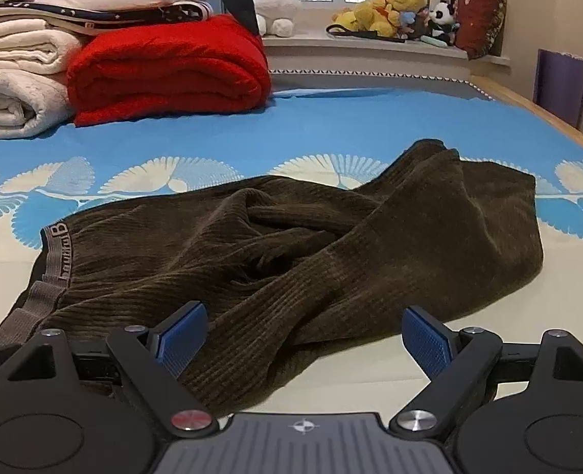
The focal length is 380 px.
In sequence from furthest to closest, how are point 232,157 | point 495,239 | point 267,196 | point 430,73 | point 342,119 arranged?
1. point 430,73
2. point 342,119
3. point 232,157
4. point 267,196
5. point 495,239

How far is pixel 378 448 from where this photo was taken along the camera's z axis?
5.1 cm

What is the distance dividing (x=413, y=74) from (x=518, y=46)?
0.48 metres

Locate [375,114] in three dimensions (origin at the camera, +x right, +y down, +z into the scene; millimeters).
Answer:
(219, -318, 946)

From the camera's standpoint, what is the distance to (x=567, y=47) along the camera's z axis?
108.7cm

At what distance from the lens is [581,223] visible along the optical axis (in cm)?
52.6

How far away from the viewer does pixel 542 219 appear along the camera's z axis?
0.54m

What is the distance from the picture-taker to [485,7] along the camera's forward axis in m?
1.15

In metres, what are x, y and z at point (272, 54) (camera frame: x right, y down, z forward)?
(-0.079, -0.689, 1.340)

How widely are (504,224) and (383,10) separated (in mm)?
1302

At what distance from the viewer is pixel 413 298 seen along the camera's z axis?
0.37m

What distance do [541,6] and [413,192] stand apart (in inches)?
55.31

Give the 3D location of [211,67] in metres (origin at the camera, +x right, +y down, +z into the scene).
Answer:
(-0.200, -0.415, 0.864)

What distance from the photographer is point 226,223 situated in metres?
0.42

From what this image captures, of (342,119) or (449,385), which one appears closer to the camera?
(449,385)

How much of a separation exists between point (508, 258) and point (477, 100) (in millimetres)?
943

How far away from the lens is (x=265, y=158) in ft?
2.38

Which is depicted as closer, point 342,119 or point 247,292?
point 247,292

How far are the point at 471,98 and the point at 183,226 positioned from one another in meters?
1.10

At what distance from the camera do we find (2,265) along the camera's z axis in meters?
0.46

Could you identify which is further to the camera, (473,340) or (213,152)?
(213,152)

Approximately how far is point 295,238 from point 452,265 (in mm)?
181

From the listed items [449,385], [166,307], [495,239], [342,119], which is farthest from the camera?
[342,119]
